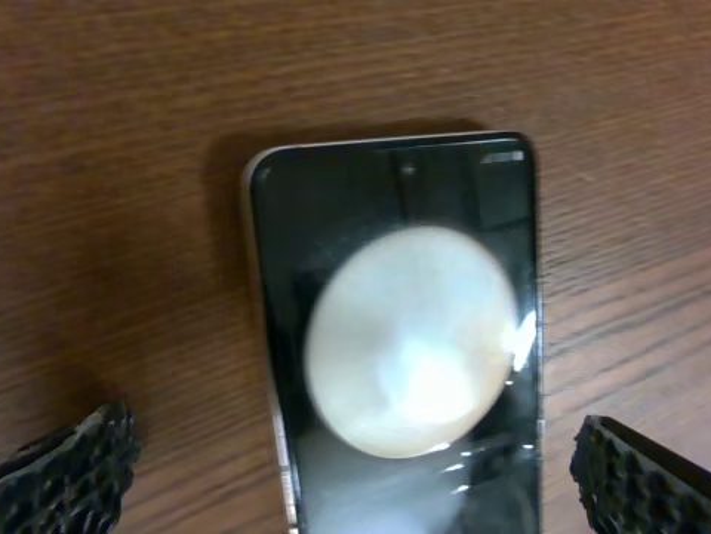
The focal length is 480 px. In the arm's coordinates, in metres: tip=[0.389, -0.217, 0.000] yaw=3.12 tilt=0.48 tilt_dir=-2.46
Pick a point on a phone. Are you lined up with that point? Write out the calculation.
Phone: at (336, 195)
Where the gripper would land: (336, 411)
Error right in the image: about -0.001 m
Error up in the image: about 0.047 m
Image right, in the arm's axes = (cos(yaw), sin(yaw)) = (cos(3.12), sin(3.12)) = (-1.000, 0.022)
Image up, in the arm's axes = (-sin(yaw), cos(yaw)) = (-0.022, -1.000)
Move = error right * image right + error up * image up = -0.001 * (-1.000, 0.022) + 0.047 * (-0.022, -1.000) = (0.000, -0.047) m
Goal = tip + move = (0.389, -0.217) + (0.000, -0.047) = (0.389, -0.264) m
Length of the move = sqrt(0.000^2 + (-0.047)^2) = 0.047 m
Lined up (within 0.02 m)? 0.047 >= 0.02, so no
